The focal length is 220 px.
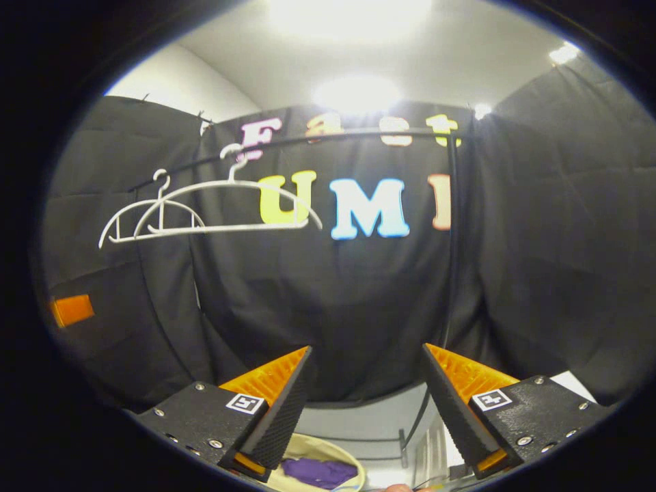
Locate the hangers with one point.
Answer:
(215, 208)

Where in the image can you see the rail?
(340, 134)

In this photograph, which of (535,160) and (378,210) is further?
(378,210)

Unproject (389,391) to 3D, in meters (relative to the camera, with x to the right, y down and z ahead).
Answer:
(0.307, 0.946, 0.952)

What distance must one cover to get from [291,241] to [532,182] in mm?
1127

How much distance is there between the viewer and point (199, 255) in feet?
3.793

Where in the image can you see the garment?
[319, 471]

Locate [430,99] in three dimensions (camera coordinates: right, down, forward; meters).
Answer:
(1.180, -2.155, 1.966)

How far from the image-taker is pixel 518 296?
1.971 ft

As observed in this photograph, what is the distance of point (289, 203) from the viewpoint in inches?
43.89

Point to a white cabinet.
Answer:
(430, 455)

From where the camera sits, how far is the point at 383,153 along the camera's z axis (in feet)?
3.412

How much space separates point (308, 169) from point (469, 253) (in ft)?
3.243

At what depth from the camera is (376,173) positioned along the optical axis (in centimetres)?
103.4

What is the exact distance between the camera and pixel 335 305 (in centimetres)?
101.6

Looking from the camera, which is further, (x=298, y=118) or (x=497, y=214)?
(x=298, y=118)

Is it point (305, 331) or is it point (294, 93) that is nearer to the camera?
point (305, 331)

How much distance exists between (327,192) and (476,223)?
79.3cm

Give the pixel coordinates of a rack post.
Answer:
[452, 239]

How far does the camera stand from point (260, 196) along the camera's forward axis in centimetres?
114.5

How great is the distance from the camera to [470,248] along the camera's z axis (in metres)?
0.951

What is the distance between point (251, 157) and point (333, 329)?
1.189m
